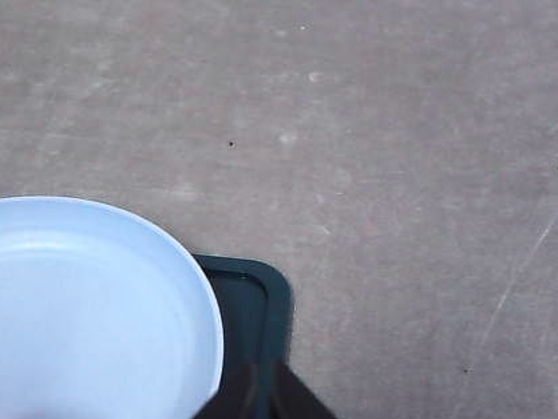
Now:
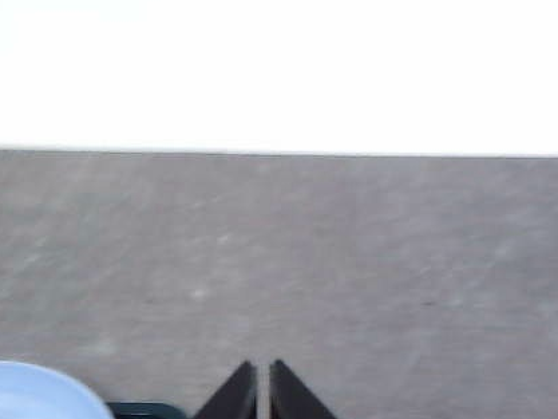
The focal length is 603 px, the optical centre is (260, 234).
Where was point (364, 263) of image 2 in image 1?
[484, 114]
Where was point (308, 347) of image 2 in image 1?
[419, 209]
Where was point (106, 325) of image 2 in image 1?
[185, 167]
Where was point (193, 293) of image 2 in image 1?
[281, 138]
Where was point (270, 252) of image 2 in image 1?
[371, 95]
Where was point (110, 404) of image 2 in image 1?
[196, 257]
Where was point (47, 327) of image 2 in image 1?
[119, 164]
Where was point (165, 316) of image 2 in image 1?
[251, 162]
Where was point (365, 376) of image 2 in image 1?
[489, 248]
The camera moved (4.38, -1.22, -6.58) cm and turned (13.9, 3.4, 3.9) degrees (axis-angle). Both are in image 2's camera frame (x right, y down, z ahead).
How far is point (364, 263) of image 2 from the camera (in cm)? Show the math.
Match in image 1: (484, 114)
Lens distortion: small
With the camera's turn undone = (484, 114) rotated by (-13.9, -3.4, -3.9) degrees = (436, 250)
Shift in x = 436 − 364 = 72 px
Pixels from centre = 436 − 260 = 176 px
Depth = (focal length × move right − pixels from centre × move ahead) / shift = (603 × 4.38 − 176 × (-6.58)) / 72 = (2641.14 − (-1158.08)) / 72 = 3799.22 / 72 = 52.8 cm
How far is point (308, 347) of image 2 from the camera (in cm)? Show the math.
Match in image 1: (419, 209)
Lens distortion: small
With the camera's turn undone = (419, 209) rotated by (-13.9, -3.4, -3.9) degrees = (387, 346)
Shift in x = 387 − 308 = 79 px
Pixels from centre = 387 − 260 = 127 px
Depth = (focal length × move right − pixels from centre × move ahead) / shift = (603 × 4.38 − 127 × (-6.58)) / 79 = (2641.14 − (-835.66)) / 79 = 3476.8 / 79 = 44.0 cm
